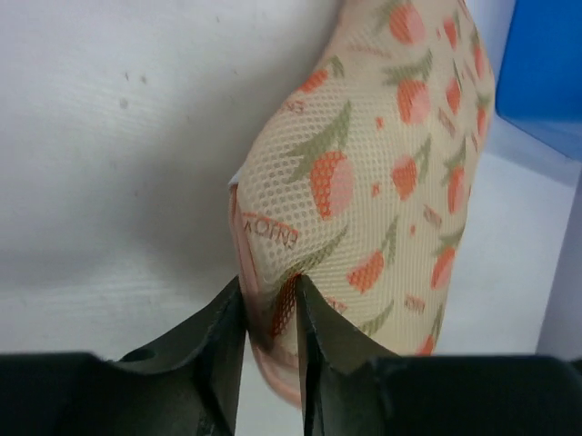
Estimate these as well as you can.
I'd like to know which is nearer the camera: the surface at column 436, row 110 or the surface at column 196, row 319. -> the surface at column 196, row 319
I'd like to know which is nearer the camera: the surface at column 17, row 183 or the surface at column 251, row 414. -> the surface at column 17, row 183
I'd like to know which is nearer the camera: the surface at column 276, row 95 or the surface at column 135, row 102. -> the surface at column 135, row 102
